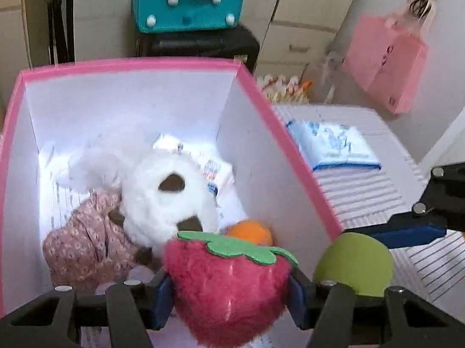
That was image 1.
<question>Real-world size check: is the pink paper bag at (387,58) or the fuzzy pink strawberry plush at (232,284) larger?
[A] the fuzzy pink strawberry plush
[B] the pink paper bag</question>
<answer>B</answer>
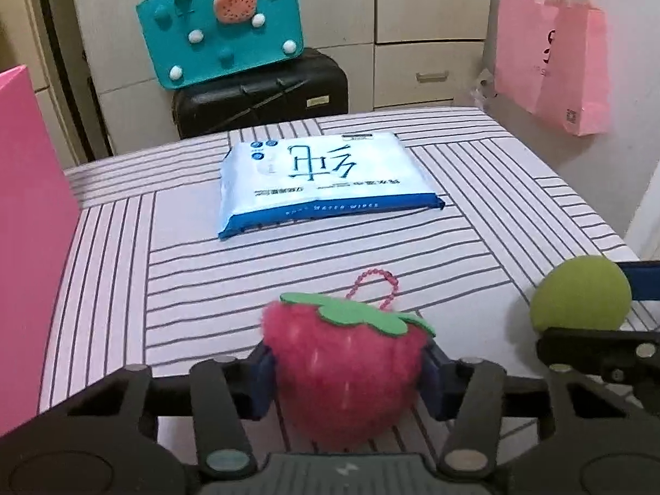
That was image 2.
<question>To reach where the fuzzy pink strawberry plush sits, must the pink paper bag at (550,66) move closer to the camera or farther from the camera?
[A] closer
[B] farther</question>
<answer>A</answer>
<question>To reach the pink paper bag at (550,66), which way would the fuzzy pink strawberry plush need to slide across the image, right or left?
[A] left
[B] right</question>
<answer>B</answer>
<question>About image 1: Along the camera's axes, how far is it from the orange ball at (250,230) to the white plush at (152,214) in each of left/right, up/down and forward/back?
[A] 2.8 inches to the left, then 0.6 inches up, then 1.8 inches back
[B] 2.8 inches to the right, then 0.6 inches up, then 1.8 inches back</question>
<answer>A</answer>
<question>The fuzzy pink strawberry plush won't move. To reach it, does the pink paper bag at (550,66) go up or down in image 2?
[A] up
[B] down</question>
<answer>B</answer>
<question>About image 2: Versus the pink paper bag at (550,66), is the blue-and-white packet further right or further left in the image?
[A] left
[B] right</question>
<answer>A</answer>
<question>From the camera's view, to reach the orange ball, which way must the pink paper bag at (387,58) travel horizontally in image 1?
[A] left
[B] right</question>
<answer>A</answer>
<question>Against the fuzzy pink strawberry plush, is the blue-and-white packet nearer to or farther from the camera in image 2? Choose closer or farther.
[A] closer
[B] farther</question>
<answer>B</answer>
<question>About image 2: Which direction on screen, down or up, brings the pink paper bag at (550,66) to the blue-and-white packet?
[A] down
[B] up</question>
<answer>A</answer>
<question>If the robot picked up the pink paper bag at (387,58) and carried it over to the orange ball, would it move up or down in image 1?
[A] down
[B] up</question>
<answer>A</answer>
